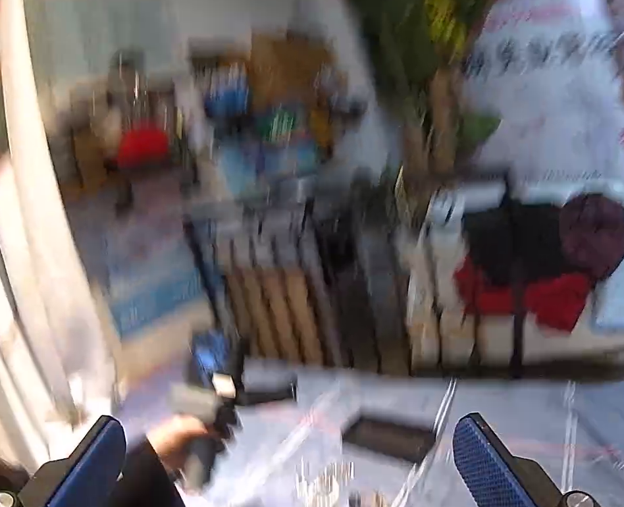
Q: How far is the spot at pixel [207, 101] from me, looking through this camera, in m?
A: About 1.717 m
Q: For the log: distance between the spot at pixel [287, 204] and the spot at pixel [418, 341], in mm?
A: About 832 mm
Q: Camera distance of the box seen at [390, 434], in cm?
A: About 83.1 cm
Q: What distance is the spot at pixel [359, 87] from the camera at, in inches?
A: About 99.9 in
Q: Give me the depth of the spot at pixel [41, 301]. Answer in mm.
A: About 903 mm
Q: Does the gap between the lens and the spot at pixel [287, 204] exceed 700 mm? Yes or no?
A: Yes
